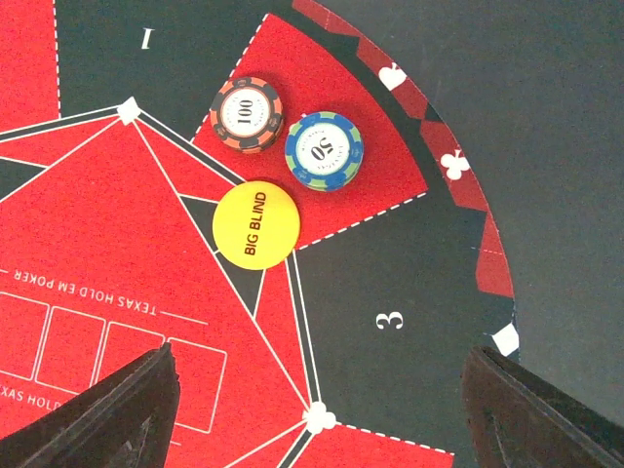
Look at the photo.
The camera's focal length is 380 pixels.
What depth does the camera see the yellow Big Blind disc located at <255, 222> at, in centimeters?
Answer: Around 20.7 centimeters
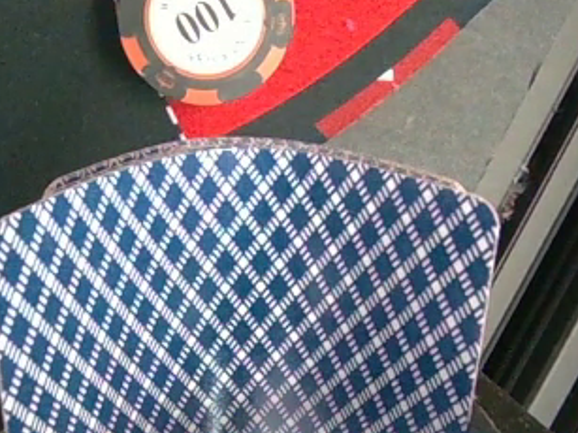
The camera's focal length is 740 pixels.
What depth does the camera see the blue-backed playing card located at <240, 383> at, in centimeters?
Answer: Around 8.1 centimeters
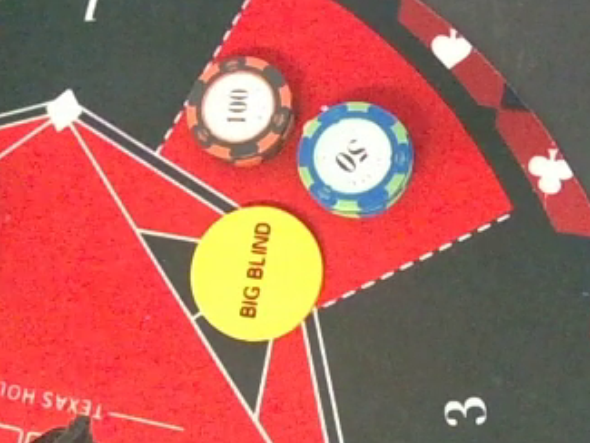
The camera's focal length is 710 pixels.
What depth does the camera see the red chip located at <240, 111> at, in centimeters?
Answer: Around 26.4 centimeters
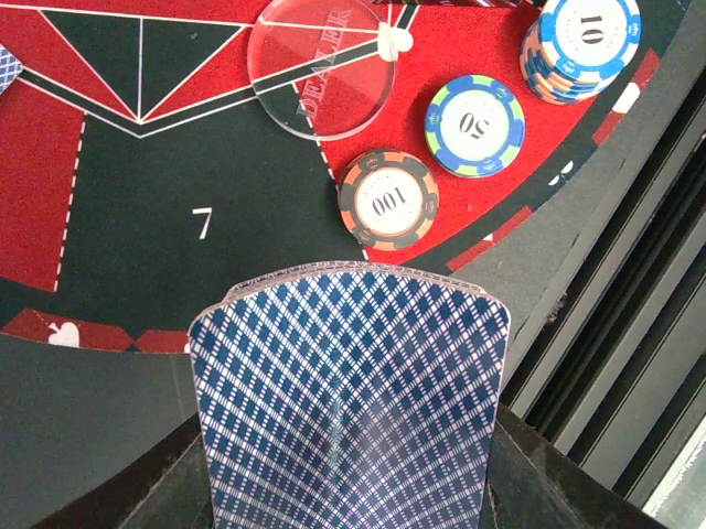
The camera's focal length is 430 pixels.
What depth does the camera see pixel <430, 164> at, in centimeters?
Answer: Around 18.8 centimeters
